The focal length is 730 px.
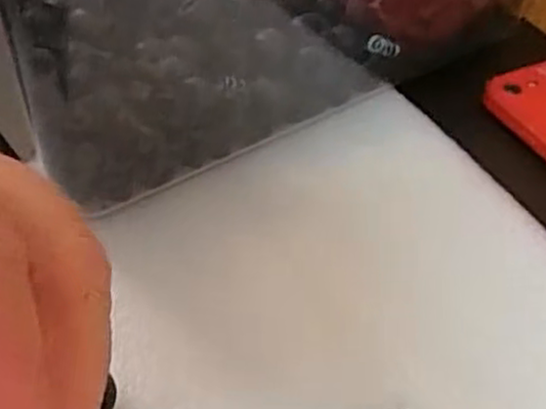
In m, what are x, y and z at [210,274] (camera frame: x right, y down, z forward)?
(-0.023, 0.024, 0.257)

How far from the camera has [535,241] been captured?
27.7 centimetres

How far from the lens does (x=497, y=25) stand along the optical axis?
0.356 m

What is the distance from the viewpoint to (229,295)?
0.824ft

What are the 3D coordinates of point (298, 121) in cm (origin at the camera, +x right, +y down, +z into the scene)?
(0.9, -3.5, 30.3)

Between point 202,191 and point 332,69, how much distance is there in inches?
3.19

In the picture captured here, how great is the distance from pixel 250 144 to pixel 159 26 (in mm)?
60

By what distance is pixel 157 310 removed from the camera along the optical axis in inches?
9.53

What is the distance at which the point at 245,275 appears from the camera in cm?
25.7

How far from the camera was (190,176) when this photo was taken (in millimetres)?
279

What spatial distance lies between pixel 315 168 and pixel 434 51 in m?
0.090

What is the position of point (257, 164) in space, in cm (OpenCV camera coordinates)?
(-0.7, -1.6, 29.2)

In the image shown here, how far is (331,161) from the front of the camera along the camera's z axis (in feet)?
0.979

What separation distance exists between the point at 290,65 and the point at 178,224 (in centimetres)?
8.2

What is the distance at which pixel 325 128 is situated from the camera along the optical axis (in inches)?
12.16

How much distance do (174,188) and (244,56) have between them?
0.204ft

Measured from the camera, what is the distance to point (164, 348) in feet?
0.763

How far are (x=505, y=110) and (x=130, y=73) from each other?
175 mm
